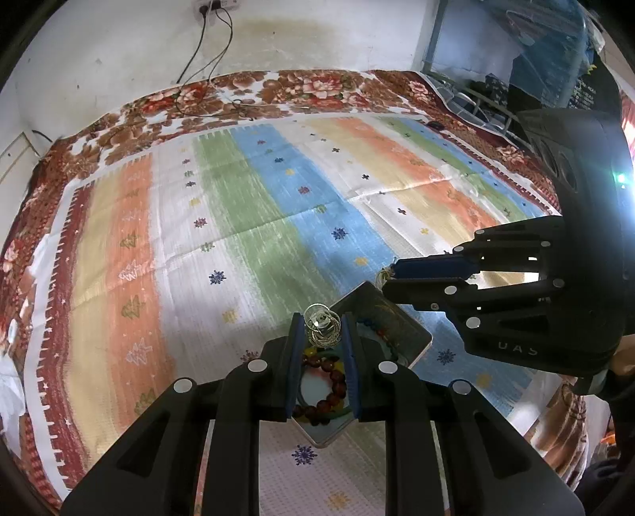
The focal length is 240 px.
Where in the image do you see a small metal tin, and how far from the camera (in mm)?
(412,333), 220 mm

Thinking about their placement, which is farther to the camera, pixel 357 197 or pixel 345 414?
pixel 357 197

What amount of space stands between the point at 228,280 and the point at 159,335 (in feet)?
0.387

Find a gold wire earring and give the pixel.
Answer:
(322, 324)

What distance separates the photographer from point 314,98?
2.635 ft

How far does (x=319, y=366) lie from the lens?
237 mm

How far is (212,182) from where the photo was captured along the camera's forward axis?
1.397 ft

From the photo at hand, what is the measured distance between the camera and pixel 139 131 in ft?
1.814

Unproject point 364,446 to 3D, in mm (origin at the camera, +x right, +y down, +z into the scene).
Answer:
(41, 179, 184)

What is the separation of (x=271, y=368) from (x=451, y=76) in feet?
6.136

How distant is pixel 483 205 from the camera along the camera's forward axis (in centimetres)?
49.9

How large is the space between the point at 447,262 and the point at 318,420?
18.6 cm

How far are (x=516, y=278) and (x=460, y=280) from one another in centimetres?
34.9

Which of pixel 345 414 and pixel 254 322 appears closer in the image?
pixel 345 414

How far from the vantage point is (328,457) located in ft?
0.587

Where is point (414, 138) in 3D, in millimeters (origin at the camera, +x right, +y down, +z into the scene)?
(311, -414, 698)

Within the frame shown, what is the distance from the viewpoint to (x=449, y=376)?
0.227 meters

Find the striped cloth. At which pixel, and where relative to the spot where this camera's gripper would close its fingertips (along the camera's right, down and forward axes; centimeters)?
(246, 222), offset (-11.9, -9.8, 24.1)

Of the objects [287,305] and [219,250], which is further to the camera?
[219,250]

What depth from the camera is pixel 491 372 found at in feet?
0.707
